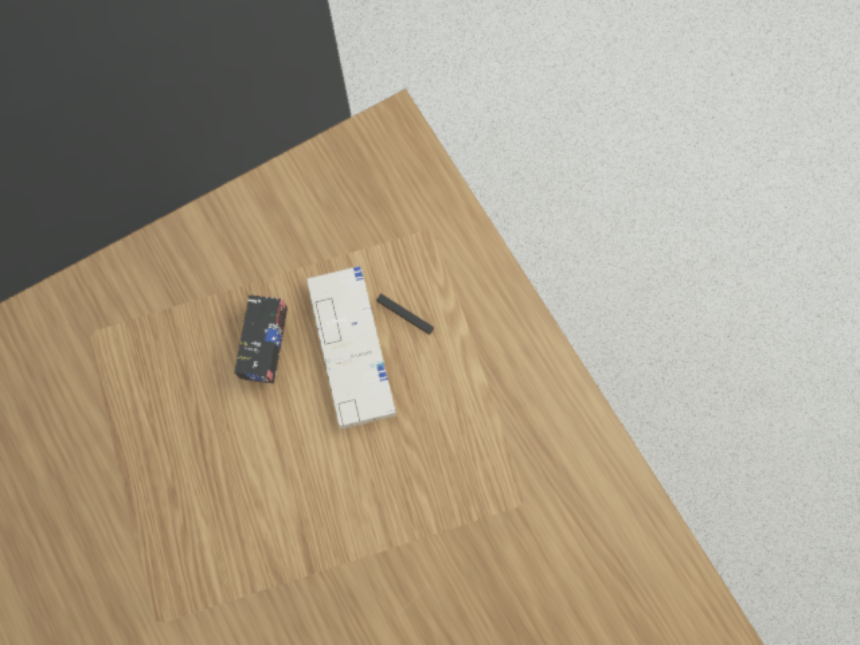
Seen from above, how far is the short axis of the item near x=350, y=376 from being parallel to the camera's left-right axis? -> 10°
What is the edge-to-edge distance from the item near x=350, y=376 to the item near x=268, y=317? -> 0.030 m
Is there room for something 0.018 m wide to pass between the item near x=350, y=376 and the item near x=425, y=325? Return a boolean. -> false
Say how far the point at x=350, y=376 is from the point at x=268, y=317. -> 0.112 m
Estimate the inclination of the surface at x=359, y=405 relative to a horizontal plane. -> 0°
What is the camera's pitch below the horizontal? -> 75°
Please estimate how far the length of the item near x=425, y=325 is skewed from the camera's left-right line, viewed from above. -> 34°
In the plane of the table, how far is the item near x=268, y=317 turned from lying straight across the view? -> 82°
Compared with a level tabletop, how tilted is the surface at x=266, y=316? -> 0°
